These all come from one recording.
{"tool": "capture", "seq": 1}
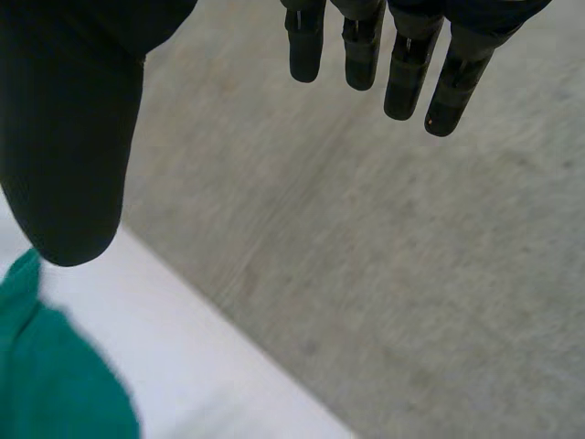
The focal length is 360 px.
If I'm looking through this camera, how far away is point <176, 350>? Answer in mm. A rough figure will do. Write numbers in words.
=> five hundred ninety-eight millimetres
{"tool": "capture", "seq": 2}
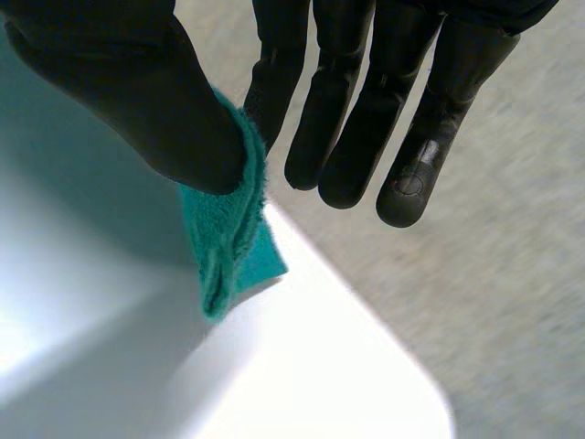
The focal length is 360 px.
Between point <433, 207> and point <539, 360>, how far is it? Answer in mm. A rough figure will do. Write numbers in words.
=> two hundred ninety-four millimetres
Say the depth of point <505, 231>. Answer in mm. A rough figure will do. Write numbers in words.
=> five hundred fifty millimetres
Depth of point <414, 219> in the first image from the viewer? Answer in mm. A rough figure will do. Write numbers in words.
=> six hundred fifty-two millimetres
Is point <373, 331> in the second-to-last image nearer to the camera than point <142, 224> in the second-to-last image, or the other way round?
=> point <373, 331> in the second-to-last image
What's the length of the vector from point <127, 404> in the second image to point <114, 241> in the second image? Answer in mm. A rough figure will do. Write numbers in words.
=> one hundred sixty-six millimetres
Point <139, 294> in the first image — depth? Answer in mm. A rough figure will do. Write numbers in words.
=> six hundred sixty-eight millimetres
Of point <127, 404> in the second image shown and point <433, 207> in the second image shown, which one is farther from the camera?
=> point <433, 207> in the second image shown
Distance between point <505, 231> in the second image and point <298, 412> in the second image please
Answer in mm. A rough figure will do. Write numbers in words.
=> four hundred five millimetres
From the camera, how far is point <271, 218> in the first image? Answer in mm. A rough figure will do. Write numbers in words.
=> seven hundred thirty-six millimetres
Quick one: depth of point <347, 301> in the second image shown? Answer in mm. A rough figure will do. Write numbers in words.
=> six hundred twelve millimetres
